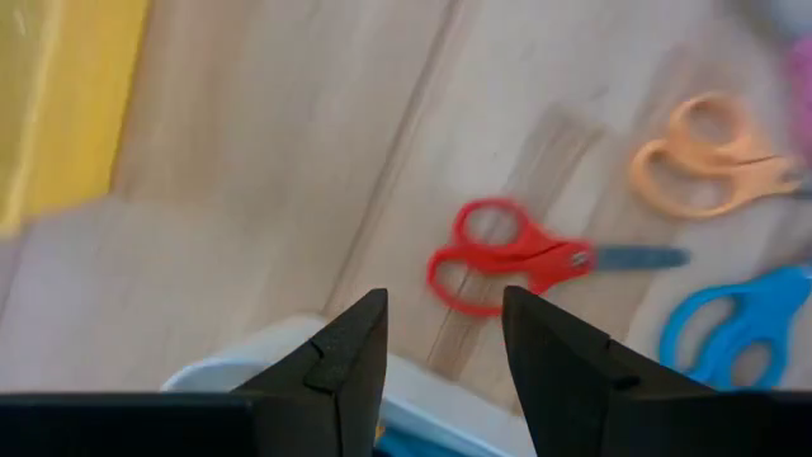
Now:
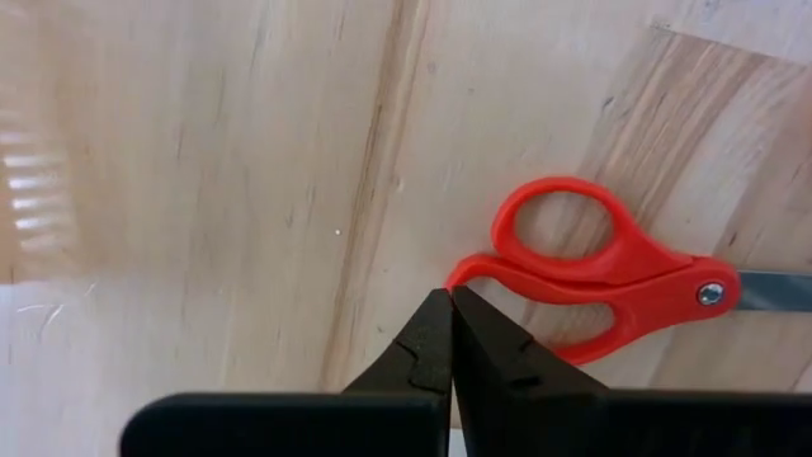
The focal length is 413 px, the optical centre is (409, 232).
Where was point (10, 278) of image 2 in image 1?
[129, 193]
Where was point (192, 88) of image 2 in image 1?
[297, 94]
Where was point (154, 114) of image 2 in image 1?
[269, 104]
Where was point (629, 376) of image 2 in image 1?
hidden
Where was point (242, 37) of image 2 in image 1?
[335, 73]
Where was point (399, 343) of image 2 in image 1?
on the gripper
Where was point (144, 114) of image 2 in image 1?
[262, 103]
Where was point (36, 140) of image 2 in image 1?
[186, 106]
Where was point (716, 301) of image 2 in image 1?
[580, 260]
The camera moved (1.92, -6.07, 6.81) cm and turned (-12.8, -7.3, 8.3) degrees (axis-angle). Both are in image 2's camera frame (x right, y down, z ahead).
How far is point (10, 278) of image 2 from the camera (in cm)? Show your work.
Match in image 1: (129, 193)
Lens distortion: small
Corrected for the turn = (129, 193) rotated by (12.8, 7.3, -8.3) degrees = (183, 140)
Shift in x = 183 - 10 = 173 px
Pixels from centre = 183 - 409 = -226 px
Depth = (focal length * move right - pixels from centre * move ahead) / shift = (413 * 1.92 - (-226) * 6.81) / 173 = (792.96 - (-1539.06)) / 173 = 2332.02 / 173 = 13.5 cm
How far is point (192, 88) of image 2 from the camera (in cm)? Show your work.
Match in image 1: (297, 94)
Lens distortion: small
Corrected for the turn = (297, 94) rotated by (12.8, 7.3, -8.3) degrees = (317, 4)
Shift in x = 317 - 192 = 125 px
Pixels from centre = 317 - 409 = -92 px
Depth = (focal length * move right - pixels from centre * move ahead) / shift = (413 * 1.92 - (-92) * 6.81) / 125 = (792.96 - (-626.52)) / 125 = 1419.48 / 125 = 11.4 cm
